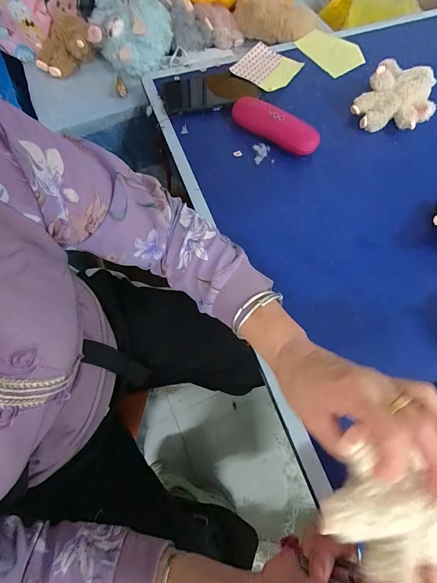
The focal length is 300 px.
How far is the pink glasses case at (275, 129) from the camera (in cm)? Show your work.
Edge pixels: (234, 104), (317, 148)
Real size: about 15.2 cm
Apparent size = sqrt((317 - 234)^2 + (148 - 104)^2) = 94 px
Distance = focal length * real size / apparent size = 300 * 15.2 / 94 = 48.5 cm
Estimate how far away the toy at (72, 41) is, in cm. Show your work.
Edge pixels: (83, 18), (55, 78)
Real size: about 12.5 cm
Apparent size = sqrt((83 - 55)^2 + (78 - 18)^2) = 66 px
Distance = focal length * real size / apparent size = 300 * 12.5 / 66 = 56.8 cm
